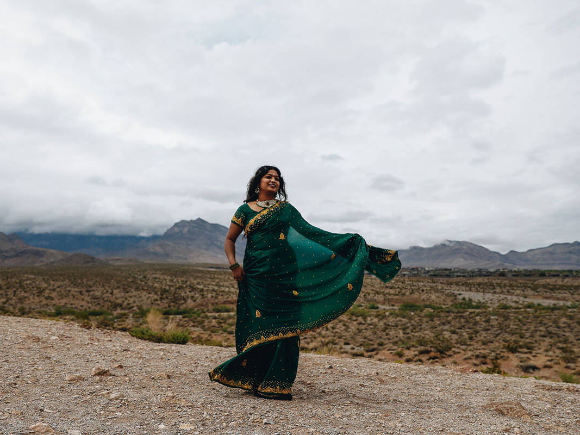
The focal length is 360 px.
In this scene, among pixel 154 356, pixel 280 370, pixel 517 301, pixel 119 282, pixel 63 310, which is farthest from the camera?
pixel 119 282

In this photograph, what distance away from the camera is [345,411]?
4.09 m

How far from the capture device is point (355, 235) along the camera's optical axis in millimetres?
5217

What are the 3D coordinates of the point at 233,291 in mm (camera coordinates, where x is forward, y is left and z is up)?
(39543, 6245, -8235)

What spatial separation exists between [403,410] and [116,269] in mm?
77539

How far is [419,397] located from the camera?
5223mm

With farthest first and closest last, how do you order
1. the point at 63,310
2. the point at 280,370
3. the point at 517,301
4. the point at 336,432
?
the point at 517,301 → the point at 63,310 → the point at 280,370 → the point at 336,432

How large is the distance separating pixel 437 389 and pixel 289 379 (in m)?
2.99

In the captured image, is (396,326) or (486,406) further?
(396,326)

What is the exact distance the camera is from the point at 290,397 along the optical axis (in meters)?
4.41

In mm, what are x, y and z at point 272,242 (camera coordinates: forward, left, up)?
(4600, 230, -335)

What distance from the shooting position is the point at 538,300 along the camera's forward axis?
1361 inches

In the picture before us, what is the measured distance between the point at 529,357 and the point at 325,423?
12650 millimetres

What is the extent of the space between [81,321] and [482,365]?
15107mm

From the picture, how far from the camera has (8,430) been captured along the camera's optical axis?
2.97 metres

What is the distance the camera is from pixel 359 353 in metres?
12.9

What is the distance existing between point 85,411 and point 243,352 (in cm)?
175

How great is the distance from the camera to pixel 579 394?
580cm

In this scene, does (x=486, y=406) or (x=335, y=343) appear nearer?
(x=486, y=406)

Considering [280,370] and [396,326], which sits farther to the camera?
[396,326]

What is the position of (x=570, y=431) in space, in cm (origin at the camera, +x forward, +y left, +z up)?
(400, -322, -246)

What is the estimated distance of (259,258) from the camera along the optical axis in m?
4.59

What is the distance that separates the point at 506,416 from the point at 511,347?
36.7 ft
